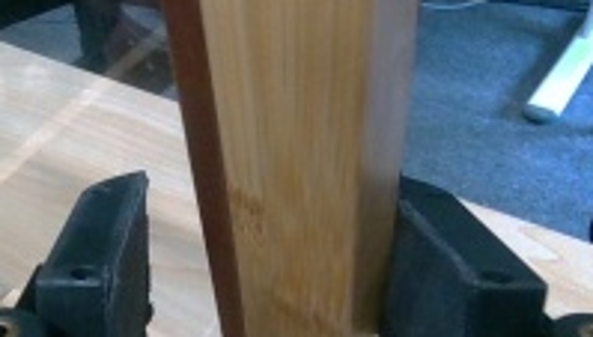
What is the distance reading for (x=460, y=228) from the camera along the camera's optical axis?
8.7 cm

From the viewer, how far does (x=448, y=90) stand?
156.8cm

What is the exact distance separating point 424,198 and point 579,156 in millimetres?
1398

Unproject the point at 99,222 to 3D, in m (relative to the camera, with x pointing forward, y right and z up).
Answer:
(0.081, -0.025, -0.007)

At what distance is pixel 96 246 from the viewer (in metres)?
0.07

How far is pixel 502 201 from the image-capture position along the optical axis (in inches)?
51.02

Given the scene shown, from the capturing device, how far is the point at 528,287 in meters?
0.07

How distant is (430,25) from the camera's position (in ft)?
5.90

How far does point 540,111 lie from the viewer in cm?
145.5

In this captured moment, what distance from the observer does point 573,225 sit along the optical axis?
124.7 centimetres

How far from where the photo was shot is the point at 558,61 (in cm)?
157.3

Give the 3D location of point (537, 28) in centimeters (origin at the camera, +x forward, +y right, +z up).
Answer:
(177.0, 60.0, 35.2)

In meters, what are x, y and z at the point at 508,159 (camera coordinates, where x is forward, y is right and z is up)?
(1.383, 0.417, 0.016)
